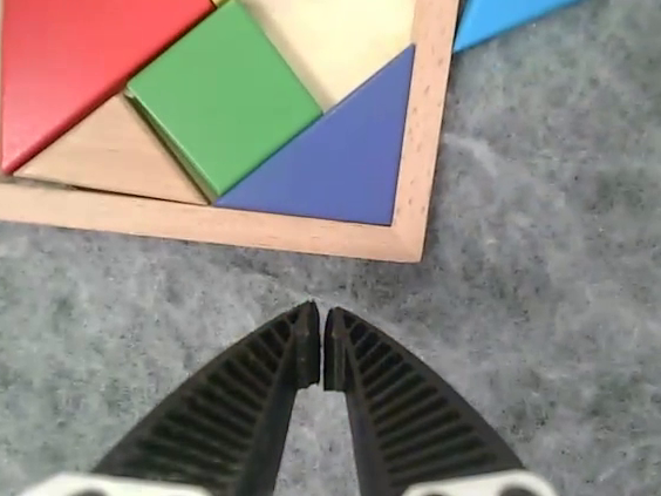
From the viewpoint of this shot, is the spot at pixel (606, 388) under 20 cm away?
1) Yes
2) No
1)

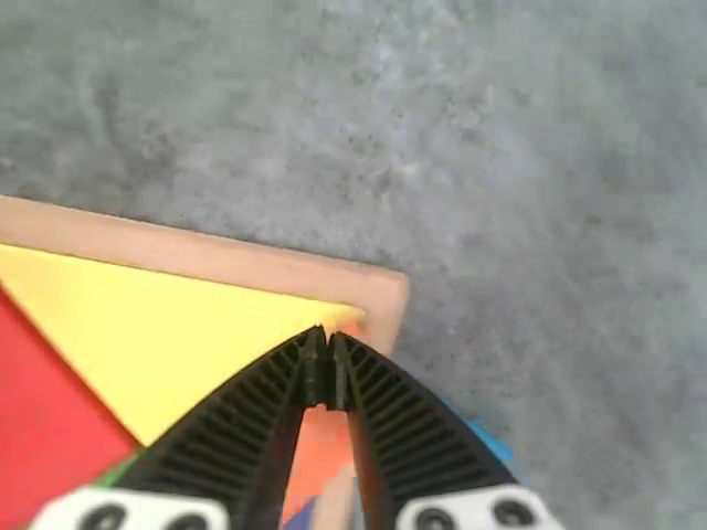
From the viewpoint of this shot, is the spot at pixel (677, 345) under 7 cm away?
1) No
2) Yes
1)

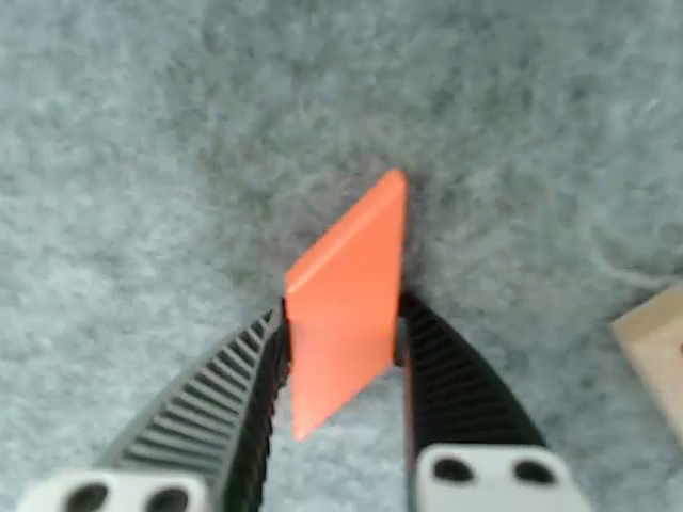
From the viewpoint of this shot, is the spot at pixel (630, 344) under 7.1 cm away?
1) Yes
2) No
2)

